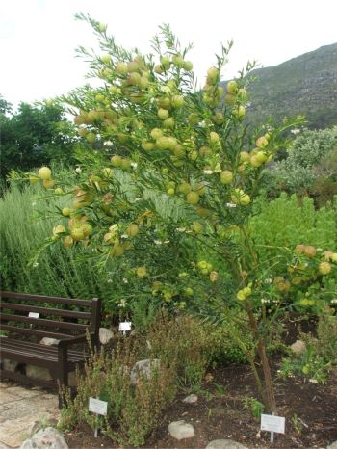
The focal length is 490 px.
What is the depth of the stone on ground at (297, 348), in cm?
375.1
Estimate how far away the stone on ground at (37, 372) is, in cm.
439.1
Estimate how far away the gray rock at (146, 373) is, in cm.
341.8
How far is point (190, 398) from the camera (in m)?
3.064
